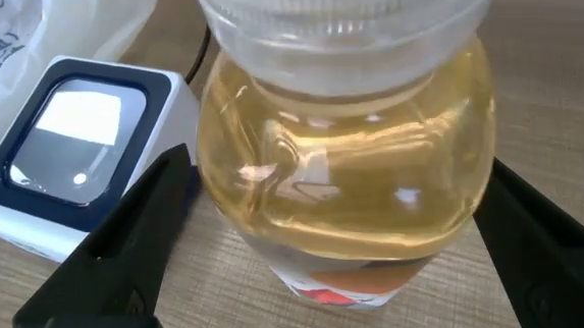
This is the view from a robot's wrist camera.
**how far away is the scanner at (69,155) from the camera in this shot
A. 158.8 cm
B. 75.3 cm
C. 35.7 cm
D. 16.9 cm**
D

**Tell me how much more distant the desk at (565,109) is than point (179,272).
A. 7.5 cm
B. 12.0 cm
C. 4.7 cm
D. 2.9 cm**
D

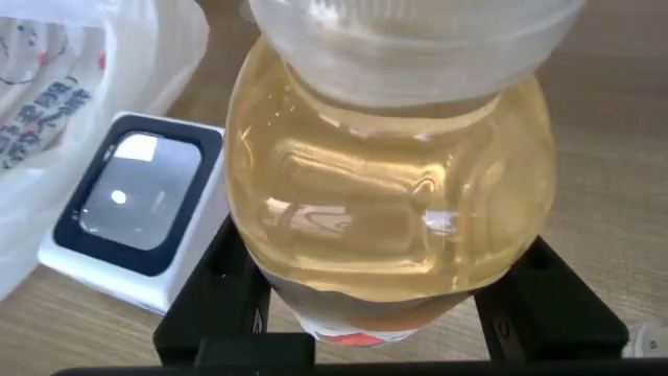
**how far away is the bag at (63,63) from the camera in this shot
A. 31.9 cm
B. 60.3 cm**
A

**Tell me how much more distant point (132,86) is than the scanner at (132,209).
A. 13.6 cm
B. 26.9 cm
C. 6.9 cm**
C

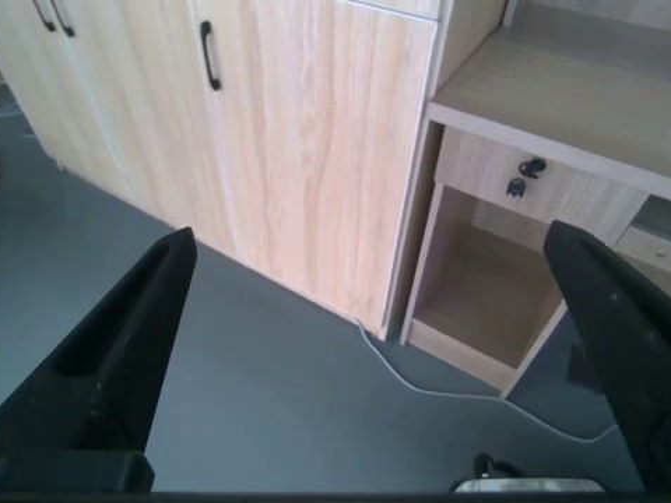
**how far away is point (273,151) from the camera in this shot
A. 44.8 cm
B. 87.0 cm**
B

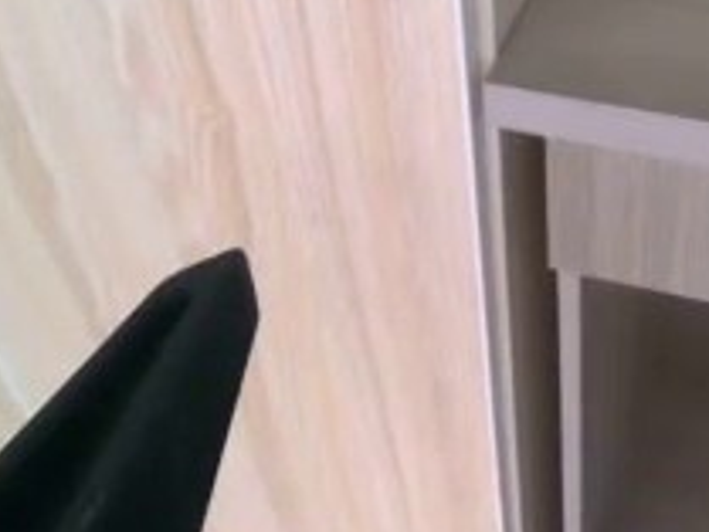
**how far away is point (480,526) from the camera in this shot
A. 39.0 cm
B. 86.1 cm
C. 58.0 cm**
B

